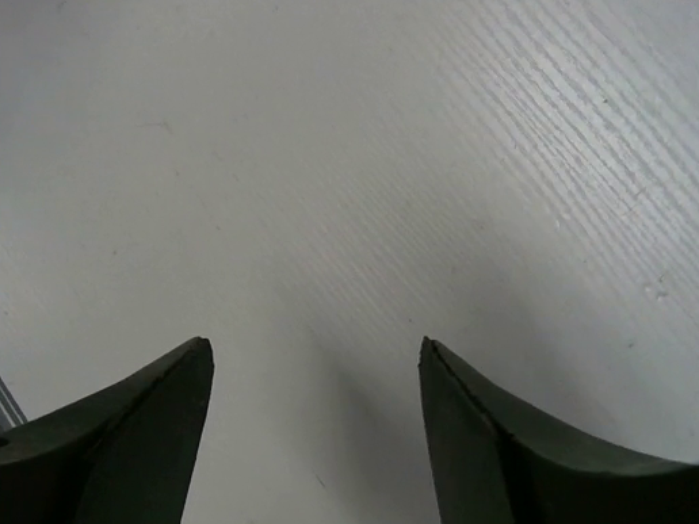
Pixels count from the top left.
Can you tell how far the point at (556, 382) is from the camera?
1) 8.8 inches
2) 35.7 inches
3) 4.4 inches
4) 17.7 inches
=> 1) 8.8 inches
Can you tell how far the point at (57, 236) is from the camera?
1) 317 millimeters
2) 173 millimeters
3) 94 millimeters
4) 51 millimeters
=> 1) 317 millimeters
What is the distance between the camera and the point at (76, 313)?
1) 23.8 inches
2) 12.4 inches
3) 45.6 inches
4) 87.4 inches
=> 2) 12.4 inches
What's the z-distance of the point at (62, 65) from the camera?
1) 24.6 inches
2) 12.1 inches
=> 2) 12.1 inches
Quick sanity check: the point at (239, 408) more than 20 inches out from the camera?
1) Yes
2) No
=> 2) No
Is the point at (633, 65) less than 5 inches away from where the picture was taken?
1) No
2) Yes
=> 1) No
